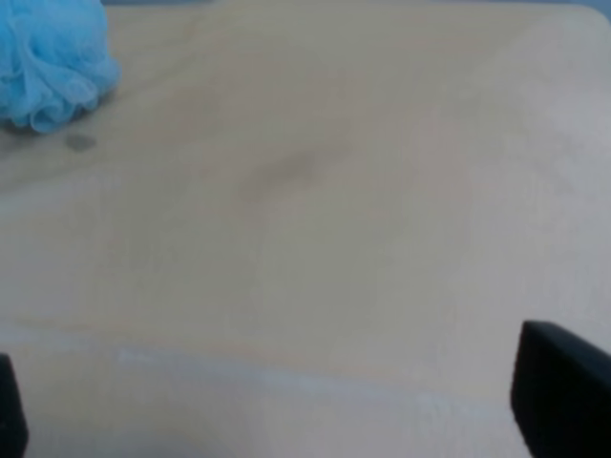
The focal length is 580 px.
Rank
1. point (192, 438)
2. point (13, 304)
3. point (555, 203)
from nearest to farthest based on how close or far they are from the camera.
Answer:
1. point (192, 438)
2. point (13, 304)
3. point (555, 203)

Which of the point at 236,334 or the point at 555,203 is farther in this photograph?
the point at 555,203

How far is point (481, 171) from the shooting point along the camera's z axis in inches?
19.42

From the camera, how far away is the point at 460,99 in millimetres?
544

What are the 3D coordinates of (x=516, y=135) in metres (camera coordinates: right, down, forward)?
(0.181, -0.094, 0.519)

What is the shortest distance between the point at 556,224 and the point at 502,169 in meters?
0.066

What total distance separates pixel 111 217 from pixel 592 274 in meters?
0.365

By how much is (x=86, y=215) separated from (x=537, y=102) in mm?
407

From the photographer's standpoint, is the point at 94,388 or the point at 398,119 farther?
the point at 398,119

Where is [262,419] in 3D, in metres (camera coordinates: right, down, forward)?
(-0.031, 0.111, 0.367)

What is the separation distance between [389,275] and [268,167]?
141mm

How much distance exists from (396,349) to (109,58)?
31.6cm

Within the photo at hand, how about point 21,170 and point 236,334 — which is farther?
point 21,170

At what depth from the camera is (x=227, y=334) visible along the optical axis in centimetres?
40.0

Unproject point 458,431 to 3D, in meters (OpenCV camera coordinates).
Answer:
(0.091, 0.118, 0.365)

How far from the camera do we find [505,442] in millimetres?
362

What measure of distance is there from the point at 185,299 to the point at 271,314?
0.062 metres

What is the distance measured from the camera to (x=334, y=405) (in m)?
0.373

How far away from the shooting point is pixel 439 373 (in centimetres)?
38.8

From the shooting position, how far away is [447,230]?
0.456m

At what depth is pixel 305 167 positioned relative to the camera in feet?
1.612

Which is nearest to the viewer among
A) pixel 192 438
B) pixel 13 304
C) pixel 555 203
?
pixel 192 438

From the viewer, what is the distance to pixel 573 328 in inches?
16.12
